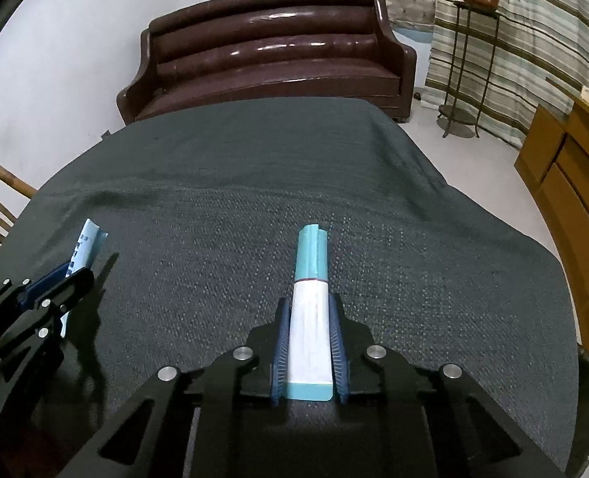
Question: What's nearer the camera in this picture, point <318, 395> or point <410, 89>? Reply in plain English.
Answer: Looking at point <318, 395> and point <410, 89>, what sits nearer the lens is point <318, 395>.

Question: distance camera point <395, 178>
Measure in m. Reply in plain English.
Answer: From the viewpoint of this photo, point <395, 178> is 0.233 metres away.

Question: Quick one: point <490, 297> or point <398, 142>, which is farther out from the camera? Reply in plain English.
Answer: When point <398, 142> and point <490, 297> are compared by camera distance, the farther is point <398, 142>.

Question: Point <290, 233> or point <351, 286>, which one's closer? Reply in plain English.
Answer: In this photo, of point <351, 286> and point <290, 233>, the one closer to the camera is point <351, 286>.

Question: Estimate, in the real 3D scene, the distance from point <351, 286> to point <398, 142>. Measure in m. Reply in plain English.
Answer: The segment joining point <351, 286> and point <398, 142> has a length of 0.228 metres.

